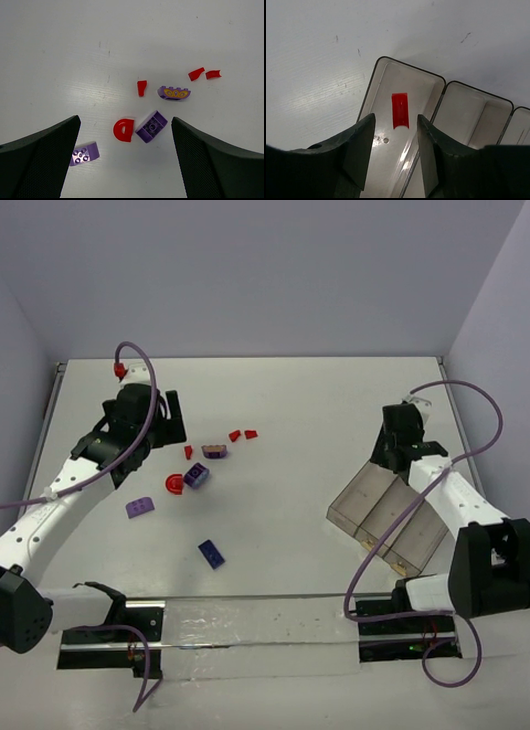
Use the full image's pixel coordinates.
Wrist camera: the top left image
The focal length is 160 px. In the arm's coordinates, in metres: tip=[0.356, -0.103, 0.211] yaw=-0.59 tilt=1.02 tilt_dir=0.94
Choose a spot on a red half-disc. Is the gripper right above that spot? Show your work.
Red half-disc: pixel (123, 130)
Spot straight below the gripper: (123, 120)
Error right in the picture ≈ 0.002 m
Error up in the picture ≈ -0.019 m
Picture right, in the arm's axes = (cos(yaw), sin(yaw)) = (cos(-0.59), sin(-0.59)) = (0.831, -0.556)
Picture up, in the arm's axes = (-sin(yaw), cos(yaw)) = (0.556, 0.831)
Move = error right · picture right + error up · picture up = 0.002 · (0.831, -0.556) + (-0.019) · (0.556, 0.831) = (-0.009, -0.017) m
Goal = tip + move = (0.356, -0.103) + (-0.009, -0.017) = (0.347, -0.120) m
Distance to move = √((-0.009)² + (-0.017)²) = 0.019 m
Lined up (within 0.02 m)? 0.019 < 0.02, so yes
